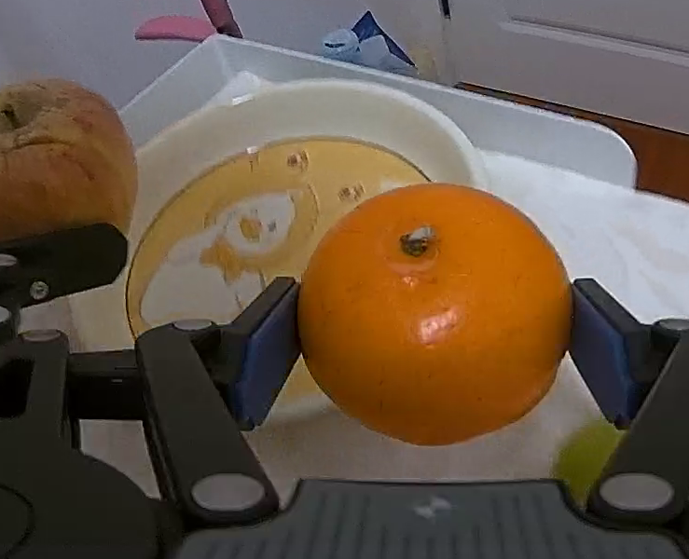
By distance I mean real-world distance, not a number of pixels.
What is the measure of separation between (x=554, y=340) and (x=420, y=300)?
2.7cm

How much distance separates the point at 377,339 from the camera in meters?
0.121

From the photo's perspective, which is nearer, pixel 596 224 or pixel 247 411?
pixel 247 411

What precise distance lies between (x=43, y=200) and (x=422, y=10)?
138.9 cm

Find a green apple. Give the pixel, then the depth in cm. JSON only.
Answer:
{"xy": [584, 453], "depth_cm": 20.9}

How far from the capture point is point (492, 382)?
0.120 m

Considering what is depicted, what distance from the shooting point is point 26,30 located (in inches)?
30.09

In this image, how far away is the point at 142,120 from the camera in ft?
1.311

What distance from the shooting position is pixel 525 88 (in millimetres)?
1463

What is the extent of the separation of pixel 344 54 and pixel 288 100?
1.949 feet

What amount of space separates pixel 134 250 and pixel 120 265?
165 millimetres

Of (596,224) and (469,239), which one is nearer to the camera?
(469,239)

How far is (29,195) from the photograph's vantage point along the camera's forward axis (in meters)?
0.183

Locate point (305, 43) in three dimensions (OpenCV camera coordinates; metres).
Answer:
(-0.075, -0.422, 1.203)

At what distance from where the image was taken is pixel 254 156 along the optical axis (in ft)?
1.261

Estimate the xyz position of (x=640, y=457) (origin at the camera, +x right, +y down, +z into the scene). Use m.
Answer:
(0.029, 0.020, 0.066)

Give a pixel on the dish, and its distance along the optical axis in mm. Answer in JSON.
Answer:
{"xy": [403, 122], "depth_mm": 346}

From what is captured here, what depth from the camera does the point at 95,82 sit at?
0.879m

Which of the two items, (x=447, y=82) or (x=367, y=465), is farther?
(x=447, y=82)
